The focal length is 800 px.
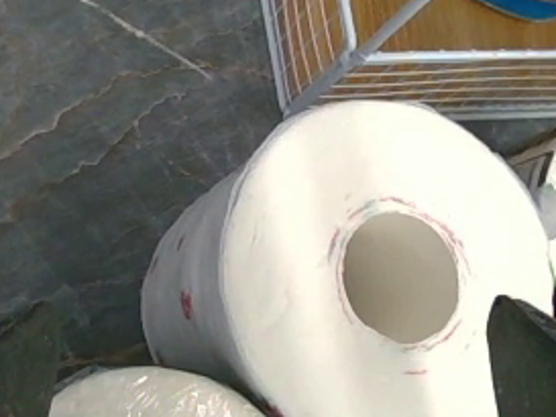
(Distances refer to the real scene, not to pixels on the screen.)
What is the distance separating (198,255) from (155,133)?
0.112 metres

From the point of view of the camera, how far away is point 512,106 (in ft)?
1.290

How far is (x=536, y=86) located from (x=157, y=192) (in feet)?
0.618

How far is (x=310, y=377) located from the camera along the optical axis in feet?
0.711

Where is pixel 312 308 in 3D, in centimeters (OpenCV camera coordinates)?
(1.0, 2.8, 22.1)

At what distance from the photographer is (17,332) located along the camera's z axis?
129 millimetres

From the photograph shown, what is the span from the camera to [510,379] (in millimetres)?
132

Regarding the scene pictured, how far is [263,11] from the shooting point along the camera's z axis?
0.363m

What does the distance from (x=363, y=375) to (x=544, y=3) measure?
0.231m

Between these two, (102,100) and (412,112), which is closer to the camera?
(412,112)

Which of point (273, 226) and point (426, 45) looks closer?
point (273, 226)

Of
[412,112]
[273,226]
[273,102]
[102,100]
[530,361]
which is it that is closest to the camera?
[530,361]

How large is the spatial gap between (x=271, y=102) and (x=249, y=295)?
159 mm

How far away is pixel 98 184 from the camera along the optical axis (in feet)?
1.065

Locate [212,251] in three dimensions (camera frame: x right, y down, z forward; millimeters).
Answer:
(-18, 12, 222)

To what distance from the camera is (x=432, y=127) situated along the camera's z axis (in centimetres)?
24.5

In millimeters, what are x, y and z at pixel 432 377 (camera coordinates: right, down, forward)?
(45, 49, 230)

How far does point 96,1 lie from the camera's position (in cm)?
33.9

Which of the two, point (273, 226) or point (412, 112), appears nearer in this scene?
point (273, 226)

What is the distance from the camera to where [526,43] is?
394 millimetres

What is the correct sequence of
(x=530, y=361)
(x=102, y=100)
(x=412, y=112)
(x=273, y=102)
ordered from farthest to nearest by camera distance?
(x=273, y=102)
(x=102, y=100)
(x=412, y=112)
(x=530, y=361)

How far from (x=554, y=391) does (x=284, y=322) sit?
0.374 feet

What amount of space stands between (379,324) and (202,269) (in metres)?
0.053
